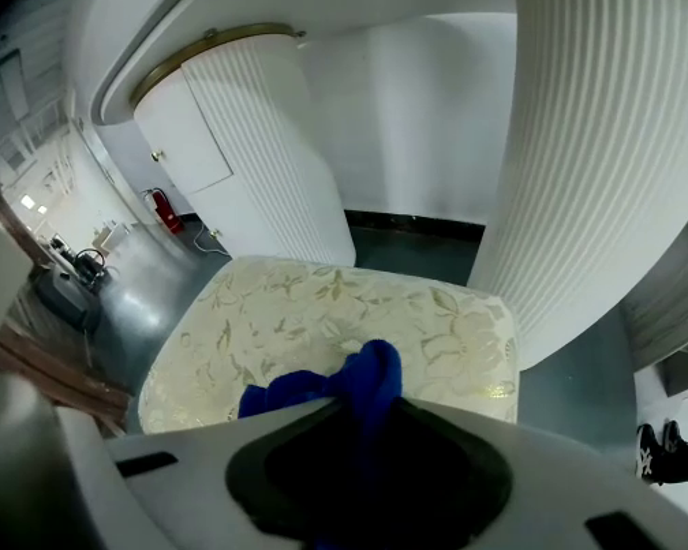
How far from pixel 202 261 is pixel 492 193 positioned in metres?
1.473

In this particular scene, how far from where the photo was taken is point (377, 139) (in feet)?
2.041

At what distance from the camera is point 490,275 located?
314 millimetres

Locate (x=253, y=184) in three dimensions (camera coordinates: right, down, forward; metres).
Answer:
(-0.188, -0.186, 0.402)

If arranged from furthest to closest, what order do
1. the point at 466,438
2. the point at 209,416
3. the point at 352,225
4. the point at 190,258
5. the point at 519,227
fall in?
the point at 190,258
the point at 352,225
the point at 519,227
the point at 209,416
the point at 466,438

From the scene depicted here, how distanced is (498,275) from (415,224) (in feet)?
1.797

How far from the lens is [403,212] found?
779 millimetres

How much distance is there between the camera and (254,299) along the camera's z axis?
17.6 cm

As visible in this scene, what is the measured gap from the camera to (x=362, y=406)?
0.094 meters

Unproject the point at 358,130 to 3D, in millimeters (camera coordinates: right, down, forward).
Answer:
(37, -487, 625)

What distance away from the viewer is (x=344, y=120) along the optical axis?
0.617 m

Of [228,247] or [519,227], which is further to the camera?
[228,247]

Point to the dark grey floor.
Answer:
[567, 395]

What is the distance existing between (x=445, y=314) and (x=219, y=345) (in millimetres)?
172

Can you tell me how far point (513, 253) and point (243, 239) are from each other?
0.556 m

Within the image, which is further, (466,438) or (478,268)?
(478,268)

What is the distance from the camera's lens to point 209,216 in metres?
0.452

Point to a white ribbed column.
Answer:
[616,149]

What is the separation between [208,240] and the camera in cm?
130.3
